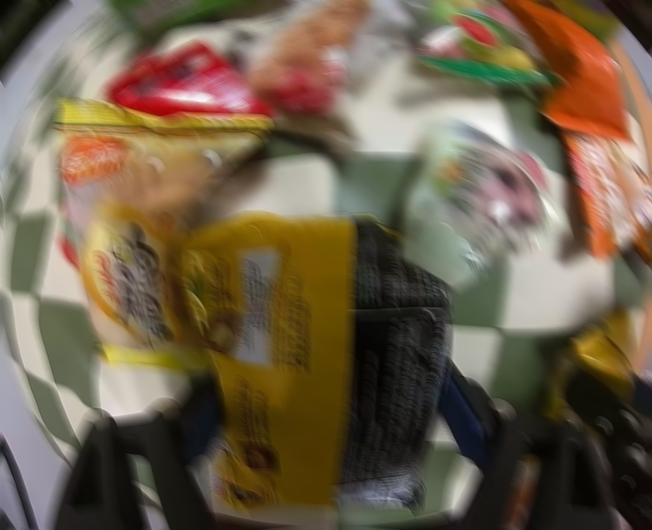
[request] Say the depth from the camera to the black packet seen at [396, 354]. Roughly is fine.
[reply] Around 7cm.
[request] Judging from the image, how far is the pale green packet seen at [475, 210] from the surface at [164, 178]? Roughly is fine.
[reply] Roughly 9cm.
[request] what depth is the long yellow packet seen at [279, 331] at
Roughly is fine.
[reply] It's 7cm away.
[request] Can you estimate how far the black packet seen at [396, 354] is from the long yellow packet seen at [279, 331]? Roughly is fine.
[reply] I'd say 3cm.
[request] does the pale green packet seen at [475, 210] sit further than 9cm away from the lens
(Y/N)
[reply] N.
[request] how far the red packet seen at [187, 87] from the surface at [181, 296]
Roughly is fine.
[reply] Best guess: 7cm.
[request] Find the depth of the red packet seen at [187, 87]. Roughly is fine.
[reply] Its depth is about 7cm.
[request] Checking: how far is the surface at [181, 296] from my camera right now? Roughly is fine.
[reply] Roughly 8cm from the viewpoint.
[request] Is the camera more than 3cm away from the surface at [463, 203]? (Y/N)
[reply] Y.
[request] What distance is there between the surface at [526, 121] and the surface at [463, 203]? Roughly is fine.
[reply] It comes to 6cm.
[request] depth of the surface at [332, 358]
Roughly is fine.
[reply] Somewhere near 7cm.
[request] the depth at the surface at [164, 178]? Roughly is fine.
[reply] 6cm.
